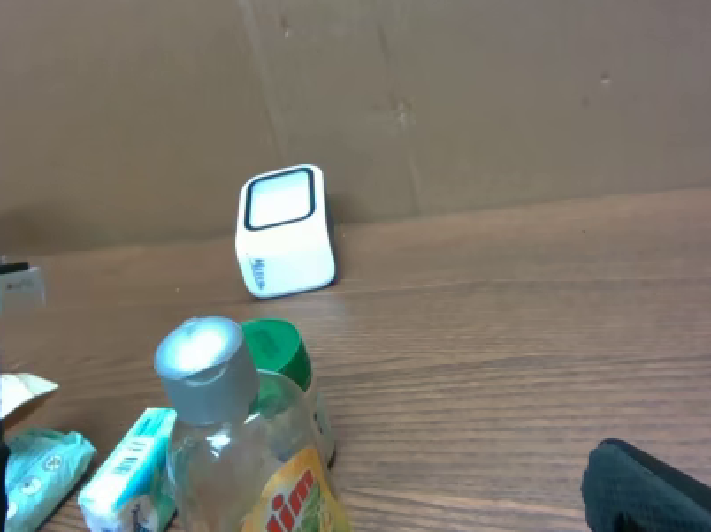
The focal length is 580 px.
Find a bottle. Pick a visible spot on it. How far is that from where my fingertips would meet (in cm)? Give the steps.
Where the fingertips would meet: at (310, 465), depth ≈ 9.5 cm
Bottle: at (264, 516), depth ≈ 19.7 cm
Ahead = object depth - fingertip depth = 19.7 - 9.5 = 10.2 cm
Right of the fingertips ≈ -1.6 cm
Down from the fingertips ≈ 5.5 cm
Straight-line distance = sqrt(ahead^2 + right^2 + down^2) = sqrt(10.2^2 + (-1.6)^2 + 5.5^2) = 11.7 cm
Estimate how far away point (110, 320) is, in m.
0.60
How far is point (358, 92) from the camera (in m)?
0.59
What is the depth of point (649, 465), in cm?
8.0
